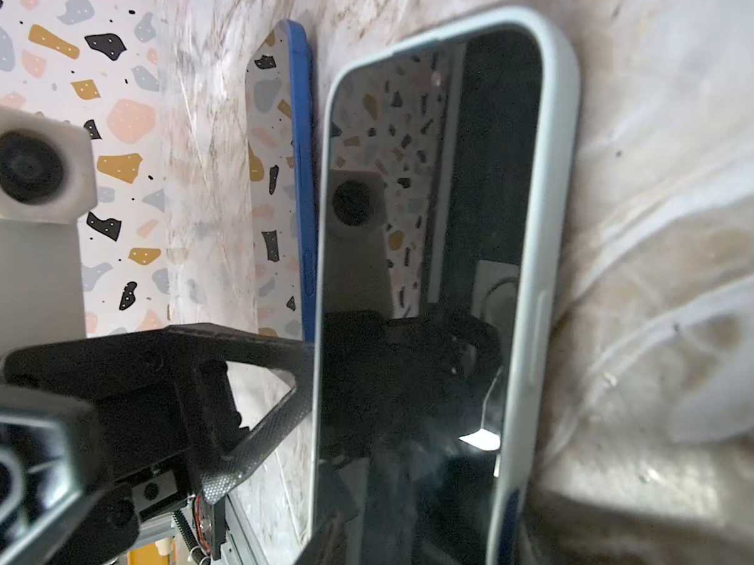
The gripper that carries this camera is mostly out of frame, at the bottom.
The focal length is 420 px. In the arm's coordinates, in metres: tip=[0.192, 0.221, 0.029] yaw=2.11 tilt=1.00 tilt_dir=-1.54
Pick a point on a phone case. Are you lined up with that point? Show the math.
Phone case: at (278, 124)
Where the gripper would land, going straight down: (441, 532)
Offset right in the image ≈ -0.112 m
Offset up in the image ≈ 0.116 m
Image right, in the arm's axes = (cos(yaw), sin(yaw)) = (cos(2.11), sin(2.11)) = (-0.513, 0.858)
Image up, in the arm's axes = (-sin(yaw), cos(yaw)) = (-0.858, -0.513)
Move = offset right × image right + offset up × image up = -0.112 × (-0.513, 0.858) + 0.116 × (-0.858, -0.513) = (-0.042, -0.156) m
Goal = tip + move = (0.192, 0.221) + (-0.042, -0.156) = (0.150, 0.065) m
Length of the move = √((-0.042)² + (-0.156)²) = 0.162 m
Lined up (within 0.02 m)? 0.162 ≥ 0.02, so no
